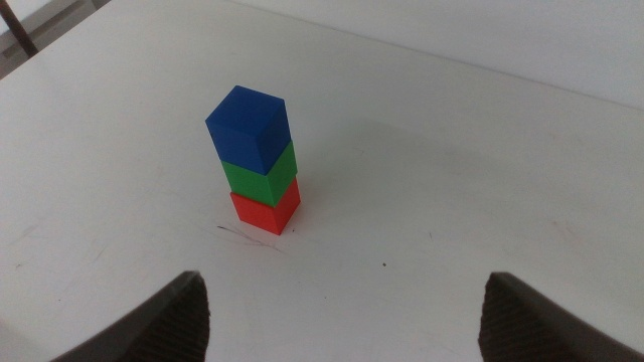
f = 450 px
In this image, is the blue cube near column 247, row 122 narrower than 5.4 cm?
1. Yes
2. No
2
